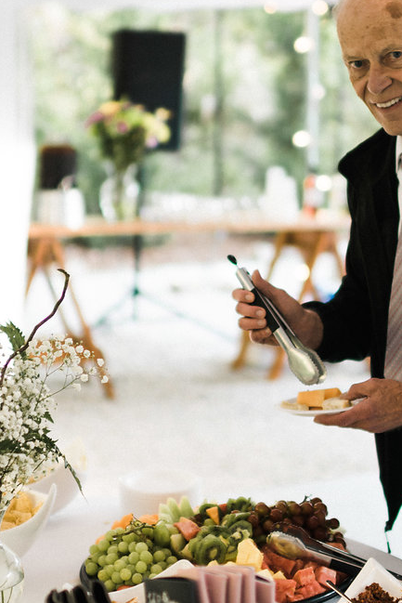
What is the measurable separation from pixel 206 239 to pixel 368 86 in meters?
9.90

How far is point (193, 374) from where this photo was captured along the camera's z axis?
594cm

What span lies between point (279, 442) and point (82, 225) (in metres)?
1.81

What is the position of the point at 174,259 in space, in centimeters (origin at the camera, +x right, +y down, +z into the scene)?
(-29, -45, 1143)

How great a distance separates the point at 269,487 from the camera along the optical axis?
13.4 feet

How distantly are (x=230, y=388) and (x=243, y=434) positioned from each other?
823mm

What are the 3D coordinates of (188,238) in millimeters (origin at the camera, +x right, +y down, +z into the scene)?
(-139, -688, 11585)

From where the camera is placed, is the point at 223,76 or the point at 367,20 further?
the point at 223,76

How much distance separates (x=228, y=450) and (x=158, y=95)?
18.6 feet

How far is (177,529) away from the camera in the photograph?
4.79 ft

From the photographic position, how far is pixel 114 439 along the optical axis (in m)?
4.74

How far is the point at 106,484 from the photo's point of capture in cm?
408

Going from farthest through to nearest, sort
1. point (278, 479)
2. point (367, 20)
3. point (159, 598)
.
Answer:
1. point (278, 479)
2. point (367, 20)
3. point (159, 598)

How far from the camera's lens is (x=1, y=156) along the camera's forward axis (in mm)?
2886

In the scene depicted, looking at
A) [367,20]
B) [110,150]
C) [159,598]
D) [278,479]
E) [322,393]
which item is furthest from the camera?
[110,150]

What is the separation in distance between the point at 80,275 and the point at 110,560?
892cm

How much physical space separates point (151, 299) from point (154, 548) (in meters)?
6.44

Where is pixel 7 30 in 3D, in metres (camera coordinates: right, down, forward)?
(-0.51, -0.72, 2.81)

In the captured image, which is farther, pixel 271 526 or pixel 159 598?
pixel 271 526

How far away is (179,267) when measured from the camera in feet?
36.4

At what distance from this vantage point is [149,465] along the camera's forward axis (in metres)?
4.38

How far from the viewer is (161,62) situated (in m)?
9.58

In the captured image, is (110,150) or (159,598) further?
(110,150)
